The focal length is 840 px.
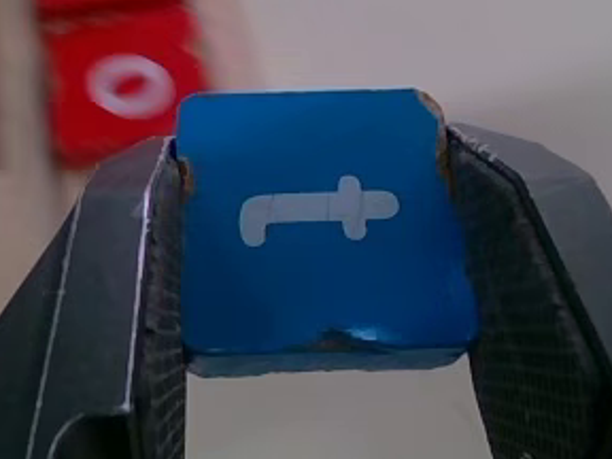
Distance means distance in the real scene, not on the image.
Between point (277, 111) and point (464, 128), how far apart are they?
22mm

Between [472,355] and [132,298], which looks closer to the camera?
[132,298]

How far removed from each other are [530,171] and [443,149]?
1.8 cm

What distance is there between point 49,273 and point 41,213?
8.9cm

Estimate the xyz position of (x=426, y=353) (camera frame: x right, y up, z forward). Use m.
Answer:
(0.012, -0.012, 0.089)

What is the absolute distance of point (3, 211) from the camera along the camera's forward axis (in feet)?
0.508

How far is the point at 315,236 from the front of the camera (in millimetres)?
92

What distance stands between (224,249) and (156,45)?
0.089 metres

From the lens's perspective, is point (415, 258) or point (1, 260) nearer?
point (415, 258)

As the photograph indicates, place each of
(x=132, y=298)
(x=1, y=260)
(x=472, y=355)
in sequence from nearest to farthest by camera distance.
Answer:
(x=132, y=298) < (x=472, y=355) < (x=1, y=260)

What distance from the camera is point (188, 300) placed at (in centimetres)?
8.9

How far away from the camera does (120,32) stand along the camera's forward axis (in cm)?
17.0

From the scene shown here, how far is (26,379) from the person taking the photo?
2.42 inches

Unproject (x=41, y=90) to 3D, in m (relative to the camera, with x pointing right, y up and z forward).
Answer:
(-0.055, 0.029, 0.168)

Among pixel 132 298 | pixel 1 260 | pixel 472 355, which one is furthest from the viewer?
pixel 1 260

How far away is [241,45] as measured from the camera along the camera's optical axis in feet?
0.590

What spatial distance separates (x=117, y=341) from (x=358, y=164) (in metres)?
0.042

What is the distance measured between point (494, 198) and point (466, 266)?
11 millimetres

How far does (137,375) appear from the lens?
0.062m

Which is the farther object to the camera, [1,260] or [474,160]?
[1,260]

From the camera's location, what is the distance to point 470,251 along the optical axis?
90 mm

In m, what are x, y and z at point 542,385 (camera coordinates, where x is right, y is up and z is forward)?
(0.019, -0.012, 0.071)

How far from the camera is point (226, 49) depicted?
0.177 meters
